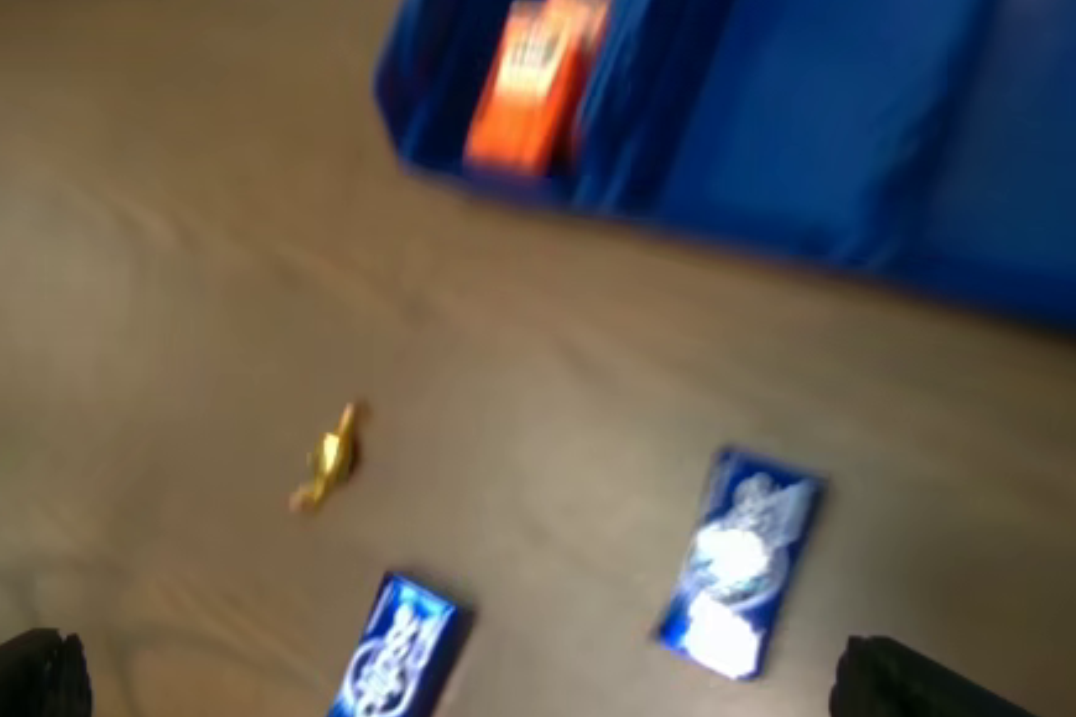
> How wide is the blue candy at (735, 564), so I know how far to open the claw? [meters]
About 0.036 m.
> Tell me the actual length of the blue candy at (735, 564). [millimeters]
Maybe 76 mm.
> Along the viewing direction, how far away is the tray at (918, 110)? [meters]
Somewhere near 0.310 m.
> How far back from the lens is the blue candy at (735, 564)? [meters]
Looks like 0.284 m.
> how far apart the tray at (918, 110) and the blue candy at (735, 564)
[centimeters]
It comes to 18.9 cm.
